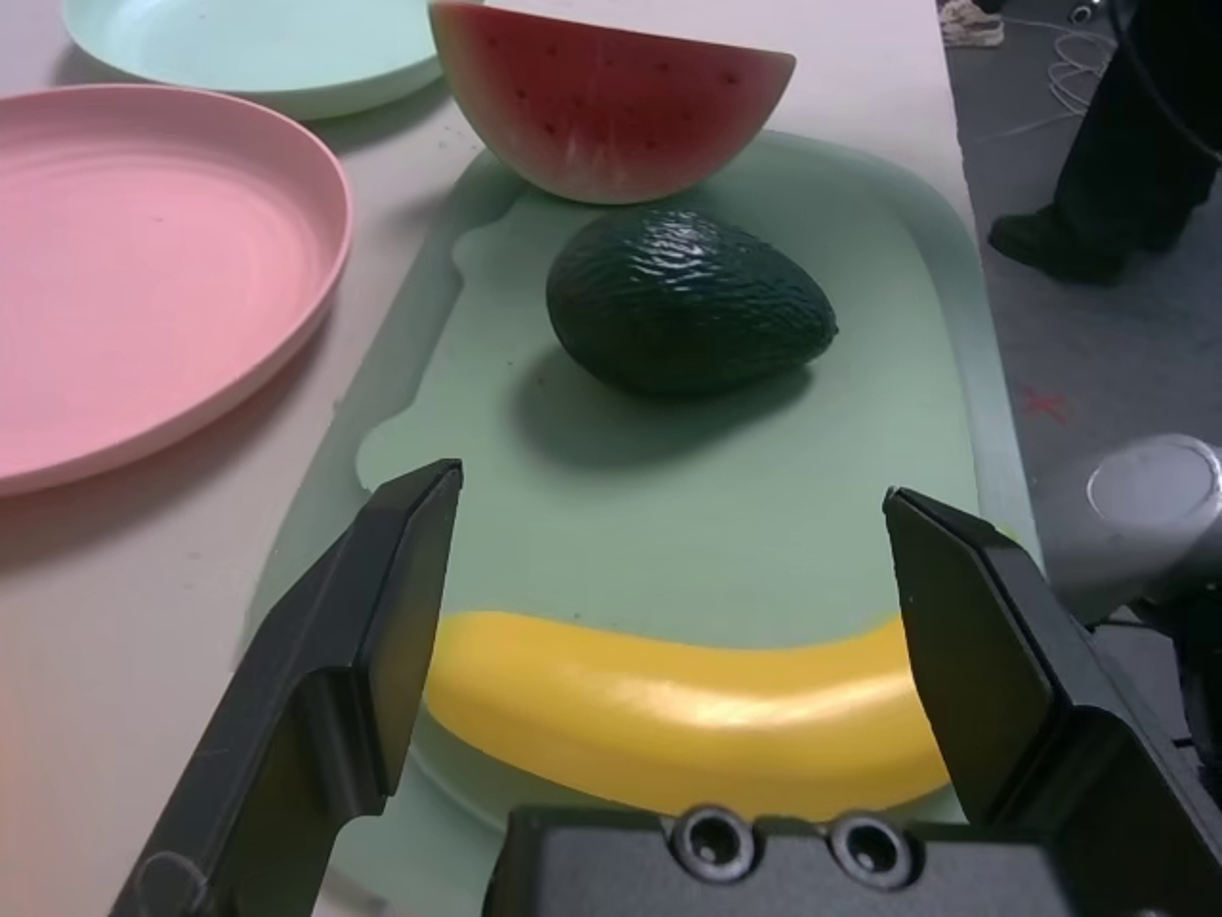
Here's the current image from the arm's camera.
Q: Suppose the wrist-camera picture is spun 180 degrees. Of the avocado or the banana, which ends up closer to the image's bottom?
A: the avocado
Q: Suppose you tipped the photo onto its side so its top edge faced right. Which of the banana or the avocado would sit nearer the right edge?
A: the avocado
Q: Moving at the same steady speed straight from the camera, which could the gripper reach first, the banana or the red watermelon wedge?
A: the banana
